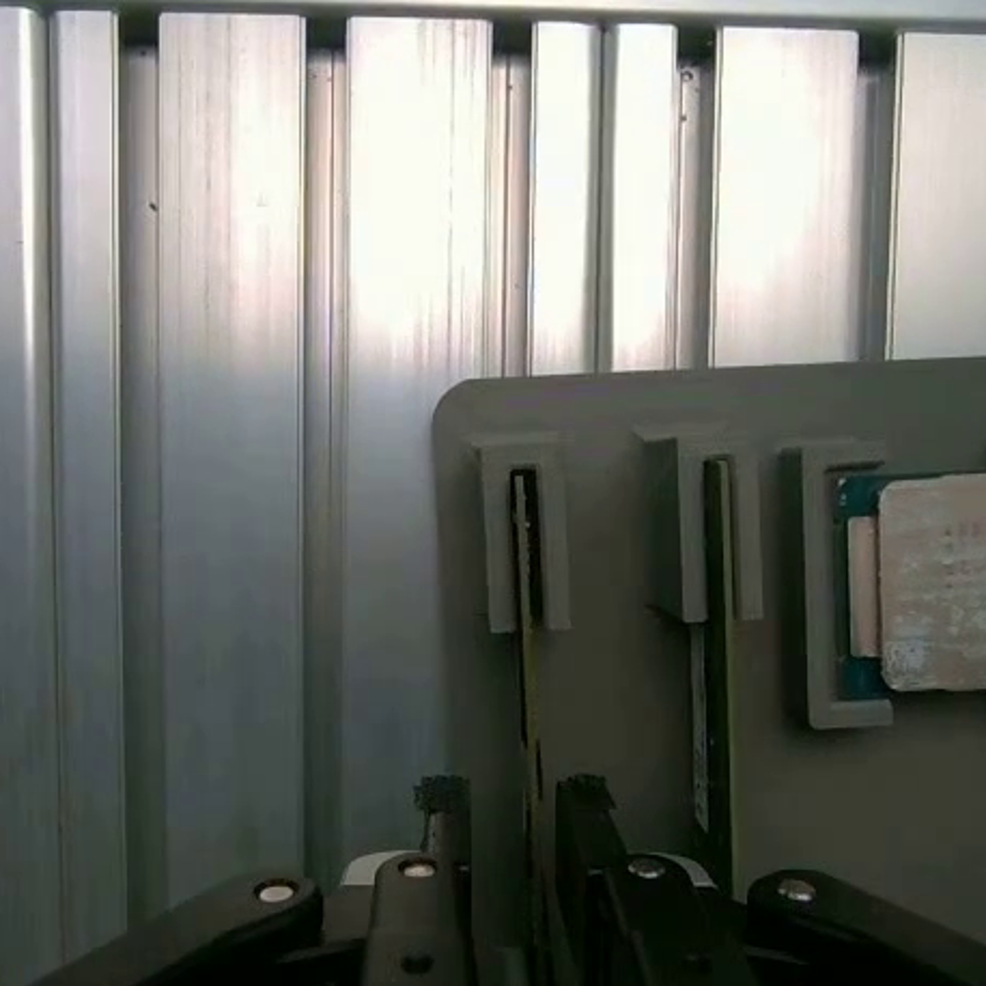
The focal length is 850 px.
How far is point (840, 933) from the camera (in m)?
0.09
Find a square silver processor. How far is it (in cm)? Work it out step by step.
Position in the image: (972, 543)
Endpoints: (971, 474), (976, 687)
Span in the image = √((976 - 971)² + (687 - 474)²) = 213 px
True span ≈ 4.3 cm
Depth = focal length · true span / span in the image = 850 · 4.3 / 213 = 17.2 cm
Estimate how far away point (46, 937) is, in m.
0.19
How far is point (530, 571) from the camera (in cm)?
16.2
